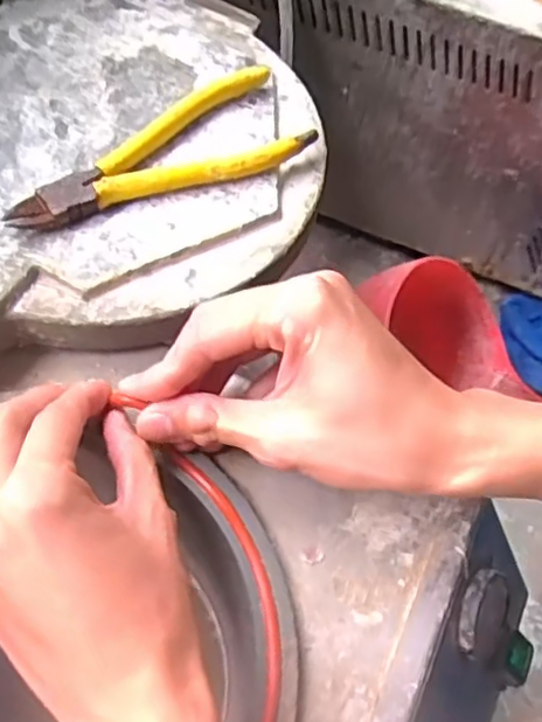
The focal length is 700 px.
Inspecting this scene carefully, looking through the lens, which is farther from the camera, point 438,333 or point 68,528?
point 438,333

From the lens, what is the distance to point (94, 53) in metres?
0.390

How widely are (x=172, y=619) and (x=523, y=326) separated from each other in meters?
0.478

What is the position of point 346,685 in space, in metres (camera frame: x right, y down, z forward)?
(0.030, 0.130, 0.271)

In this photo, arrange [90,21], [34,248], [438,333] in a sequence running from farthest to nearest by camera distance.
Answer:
[438,333] → [90,21] → [34,248]

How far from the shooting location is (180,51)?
398 mm

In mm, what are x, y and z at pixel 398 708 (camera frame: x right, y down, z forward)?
(51, 138, 268)

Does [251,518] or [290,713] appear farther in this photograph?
[251,518]

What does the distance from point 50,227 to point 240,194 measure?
90 millimetres

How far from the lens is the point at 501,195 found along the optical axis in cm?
58.7

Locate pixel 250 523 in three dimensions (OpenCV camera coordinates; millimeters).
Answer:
(-9, 69, 293)

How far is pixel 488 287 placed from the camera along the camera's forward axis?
663mm

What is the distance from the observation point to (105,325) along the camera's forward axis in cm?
31.3

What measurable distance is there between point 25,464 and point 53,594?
44mm

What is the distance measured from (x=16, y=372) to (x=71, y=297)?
0.047m

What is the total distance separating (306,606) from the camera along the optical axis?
283 mm

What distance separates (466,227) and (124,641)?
1.618 feet

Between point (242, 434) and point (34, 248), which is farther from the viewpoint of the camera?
point (34, 248)

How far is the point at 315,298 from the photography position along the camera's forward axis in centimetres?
25.8

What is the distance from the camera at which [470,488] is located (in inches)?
10.35

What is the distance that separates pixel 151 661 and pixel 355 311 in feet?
0.468

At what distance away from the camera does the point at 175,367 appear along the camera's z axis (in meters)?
0.276

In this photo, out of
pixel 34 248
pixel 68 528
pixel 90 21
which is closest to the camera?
pixel 68 528
